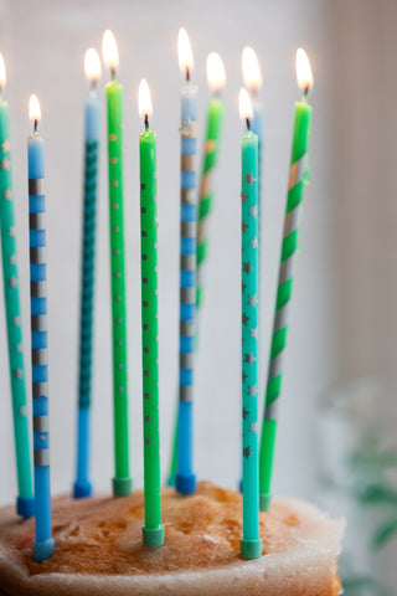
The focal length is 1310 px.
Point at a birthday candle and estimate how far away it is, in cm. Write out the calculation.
Pixel: (251, 339)
Opposite edges: (243, 90), (251, 555)
Apparent size = √((251 − 243)² + (555 − 90)²) = 465 px
Physical size ≈ 15.3 cm
Depth = focal length × physical size ÷ apparent size = 1310 × 15.3 ÷ 465 = 43.1 cm
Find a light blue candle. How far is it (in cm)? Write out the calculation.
Pixel: (39, 338)
Opposite edges: (35, 96), (42, 558)
Apparent size = √((42 − 35)² + (558 − 96)²) = 462 px
Physical size ≈ 15.1 cm
Depth = focal length × physical size ÷ apparent size = 1310 × 15.1 ÷ 462 = 42.8 cm
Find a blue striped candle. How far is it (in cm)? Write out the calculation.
Pixel: (186, 275)
Opposite edges: (182, 29), (186, 491)
Apparent size = √((186 − 182)² + (491 − 29)²) = 462 px
Physical size ≈ 16.4 cm
Depth = focal length × physical size ÷ apparent size = 1310 × 16.4 ÷ 462 = 46.5 cm
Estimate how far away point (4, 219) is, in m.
0.47
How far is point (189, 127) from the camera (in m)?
0.45
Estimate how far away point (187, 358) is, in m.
0.47
